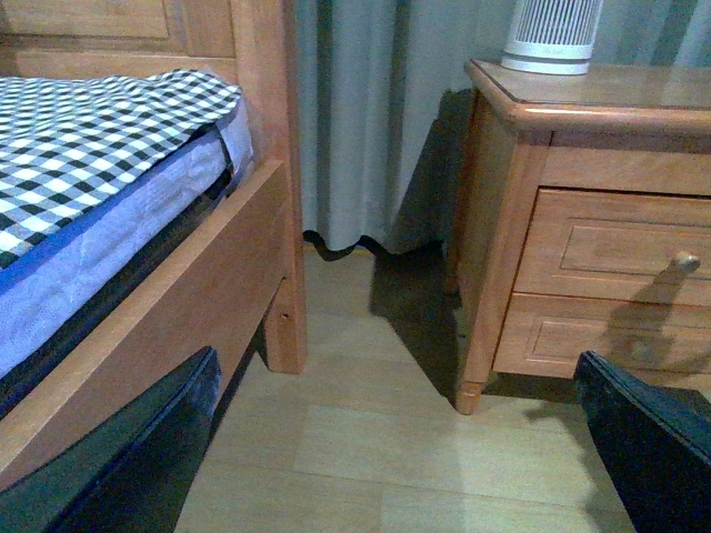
Could you estimate how far the surface at (x=671, y=425) is from the camera? Answer in a sentence.
The camera is separated from the surface at (x=671, y=425) by 73 mm.
In terms of depth, which comes first from the camera: the surface at (x=186, y=445) or the surface at (x=482, y=500)? Answer in a sentence.
Checking the surface at (x=186, y=445) against the surface at (x=482, y=500), the one with less depth is the surface at (x=186, y=445).
In terms of depth, which comes first from the camera: the surface at (x=199, y=425) or the surface at (x=299, y=445)? Answer in a sentence.
Looking at the surface at (x=199, y=425) and the surface at (x=299, y=445), the camera sits closer to the surface at (x=199, y=425).
